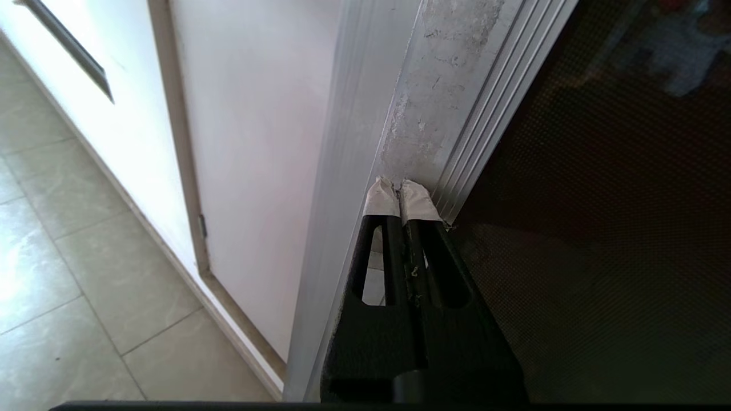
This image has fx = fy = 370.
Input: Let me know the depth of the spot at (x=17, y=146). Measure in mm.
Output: 1708
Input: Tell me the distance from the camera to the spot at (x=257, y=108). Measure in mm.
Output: 566
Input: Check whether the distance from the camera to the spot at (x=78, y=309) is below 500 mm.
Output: no
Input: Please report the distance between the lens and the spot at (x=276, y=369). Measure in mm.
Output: 1078
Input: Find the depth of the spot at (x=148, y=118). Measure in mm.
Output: 871
